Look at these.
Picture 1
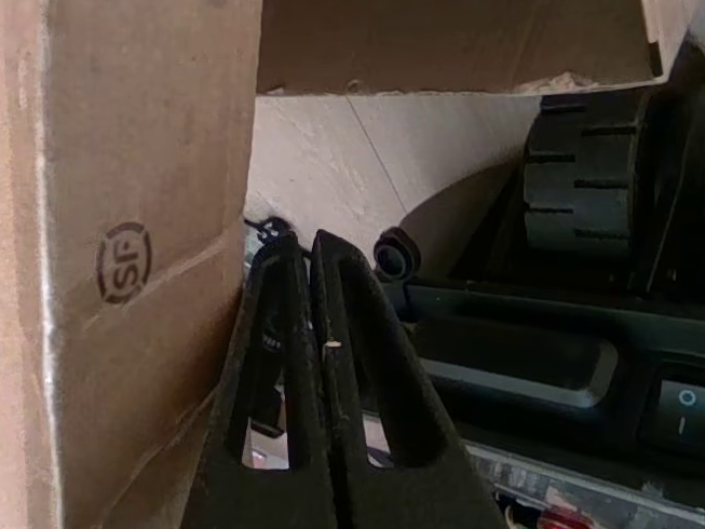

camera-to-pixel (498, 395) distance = 32.1 cm
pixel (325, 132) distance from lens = 62.1 cm
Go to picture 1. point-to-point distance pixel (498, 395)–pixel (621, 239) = 10.4 cm
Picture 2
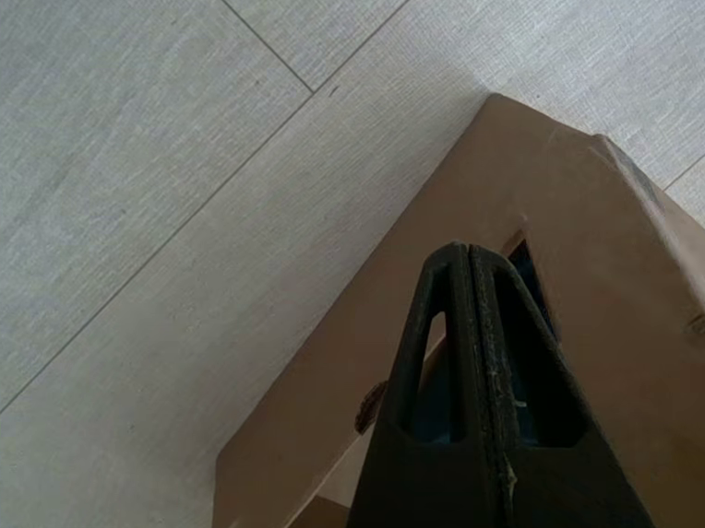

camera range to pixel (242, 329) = 38.7 cm
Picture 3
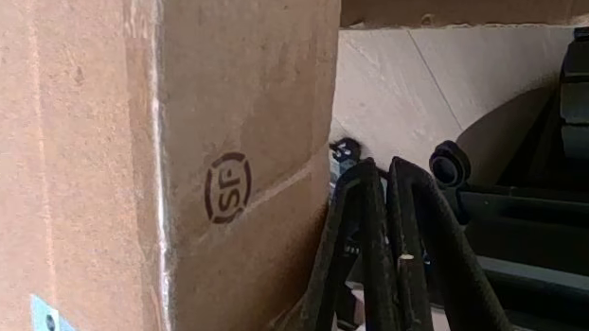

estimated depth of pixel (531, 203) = 33.0 cm
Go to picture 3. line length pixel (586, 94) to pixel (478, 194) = 8.5 cm
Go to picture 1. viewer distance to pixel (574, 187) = 36.7 cm
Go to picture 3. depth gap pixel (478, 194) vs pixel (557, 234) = 4.7 cm
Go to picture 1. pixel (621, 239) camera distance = 35.9 cm
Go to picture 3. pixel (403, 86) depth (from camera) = 64.4 cm
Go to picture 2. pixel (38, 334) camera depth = 36.9 cm
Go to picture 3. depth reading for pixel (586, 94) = 34.5 cm
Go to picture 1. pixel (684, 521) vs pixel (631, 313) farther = Pixel (631, 313)
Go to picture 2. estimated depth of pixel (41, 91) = 31.7 cm
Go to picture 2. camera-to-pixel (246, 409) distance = 40.7 cm
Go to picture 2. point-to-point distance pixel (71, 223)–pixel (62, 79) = 7.6 cm
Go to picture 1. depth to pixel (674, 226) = 36.5 cm
